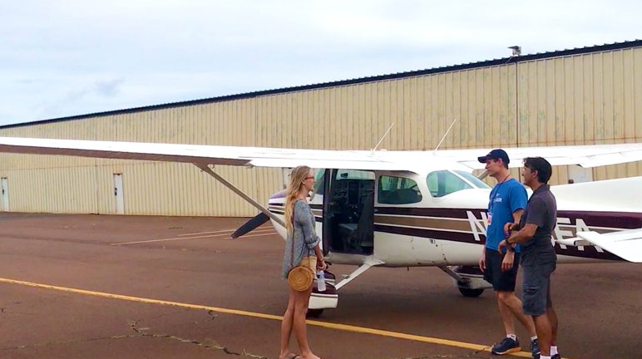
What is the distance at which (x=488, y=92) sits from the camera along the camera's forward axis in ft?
69.0

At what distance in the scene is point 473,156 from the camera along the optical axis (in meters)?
11.1

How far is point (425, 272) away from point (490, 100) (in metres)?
10.1

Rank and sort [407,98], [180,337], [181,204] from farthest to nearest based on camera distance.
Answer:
[181,204] > [407,98] > [180,337]

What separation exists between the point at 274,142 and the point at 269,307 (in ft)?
61.9

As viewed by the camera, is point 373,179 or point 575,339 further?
point 373,179

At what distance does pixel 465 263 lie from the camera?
8168mm

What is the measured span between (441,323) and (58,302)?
218 inches

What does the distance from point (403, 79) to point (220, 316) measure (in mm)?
15507

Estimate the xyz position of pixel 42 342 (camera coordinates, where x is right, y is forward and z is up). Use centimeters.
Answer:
(-286, 792, -169)

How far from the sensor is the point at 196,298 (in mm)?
10426

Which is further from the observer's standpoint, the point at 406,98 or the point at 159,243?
the point at 406,98

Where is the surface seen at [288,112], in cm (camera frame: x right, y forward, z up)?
(-121, 2760, 251)

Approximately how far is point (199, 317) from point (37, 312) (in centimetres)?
226

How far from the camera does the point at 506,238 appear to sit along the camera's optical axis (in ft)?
20.3

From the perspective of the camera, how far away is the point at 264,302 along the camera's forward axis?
32.5 ft

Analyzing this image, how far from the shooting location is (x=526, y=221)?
577cm

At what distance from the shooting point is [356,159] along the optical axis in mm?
9014

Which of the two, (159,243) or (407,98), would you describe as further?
(407,98)

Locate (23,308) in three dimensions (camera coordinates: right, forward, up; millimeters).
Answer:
(-3907, 10108, -1700)

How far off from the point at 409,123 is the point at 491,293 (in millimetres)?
13652

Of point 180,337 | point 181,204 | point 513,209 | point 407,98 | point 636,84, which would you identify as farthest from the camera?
point 181,204

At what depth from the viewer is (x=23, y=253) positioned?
1814 cm
